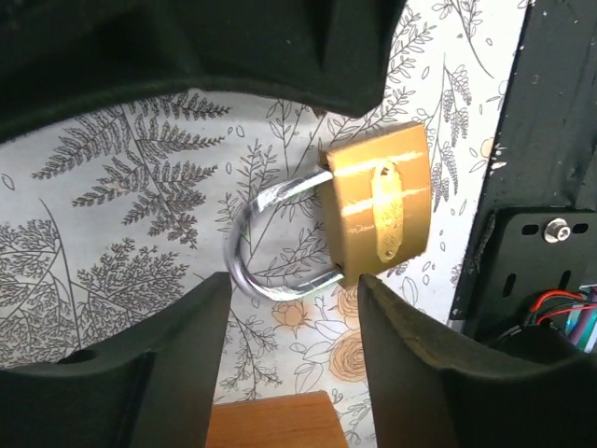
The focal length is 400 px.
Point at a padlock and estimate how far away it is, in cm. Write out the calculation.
Position in the image: (370, 176)
Edge pixels: (225, 255), (430, 188)
Size in pixels = sqrt((430 - 225)^2 + (255 - 188)^2) = 216 px
True size ≈ 10.1 cm
Distance from the camera = focal length * true size / size in pixels = 400 * 10.1 / 216 = 18.7 cm
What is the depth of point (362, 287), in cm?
14.1
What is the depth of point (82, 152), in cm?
16.2
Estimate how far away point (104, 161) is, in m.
0.17
